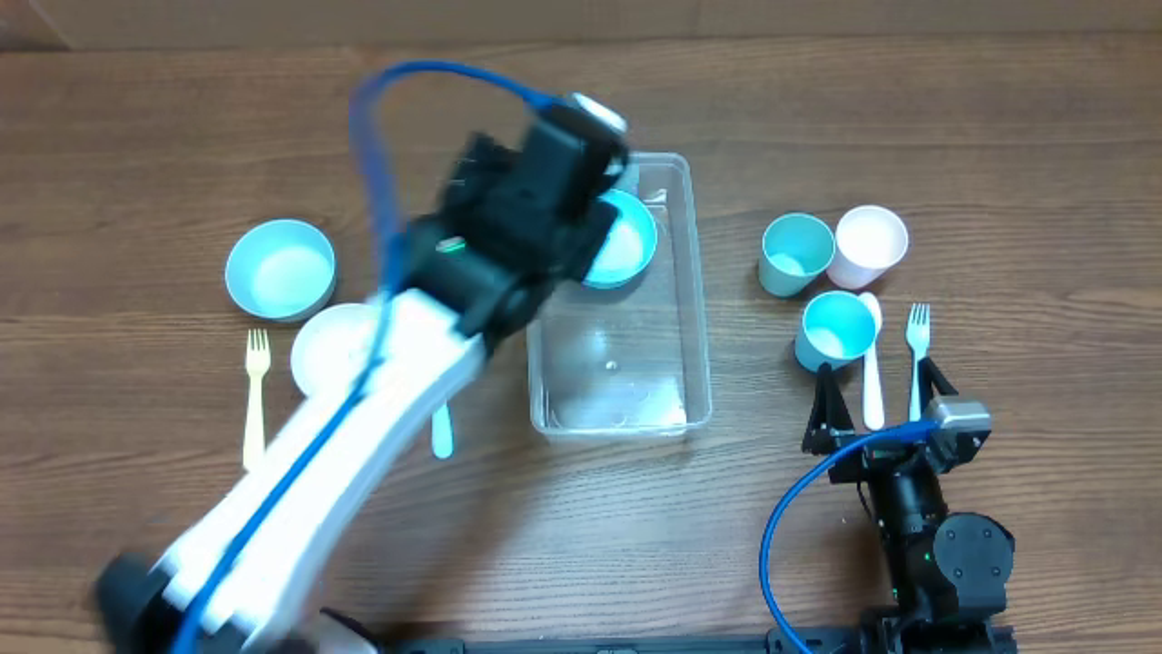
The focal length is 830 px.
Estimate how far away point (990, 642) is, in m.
0.64
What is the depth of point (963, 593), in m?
0.58
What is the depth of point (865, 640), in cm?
70.2
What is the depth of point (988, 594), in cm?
58.0
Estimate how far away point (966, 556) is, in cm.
59.1
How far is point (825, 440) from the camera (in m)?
0.69
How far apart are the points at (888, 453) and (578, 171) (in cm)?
36.7
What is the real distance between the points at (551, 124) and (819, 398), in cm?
38.7
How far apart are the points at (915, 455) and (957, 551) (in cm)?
10.9
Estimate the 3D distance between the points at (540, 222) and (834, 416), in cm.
33.4
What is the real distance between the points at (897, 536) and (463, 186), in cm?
44.9
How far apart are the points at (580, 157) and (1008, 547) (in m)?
0.41
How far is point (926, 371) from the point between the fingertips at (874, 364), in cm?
4.8
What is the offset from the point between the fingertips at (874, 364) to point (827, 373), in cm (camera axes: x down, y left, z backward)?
0.7, 4.9, 2.2
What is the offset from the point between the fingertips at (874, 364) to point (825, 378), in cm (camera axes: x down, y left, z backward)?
1.2, 5.1, 2.3
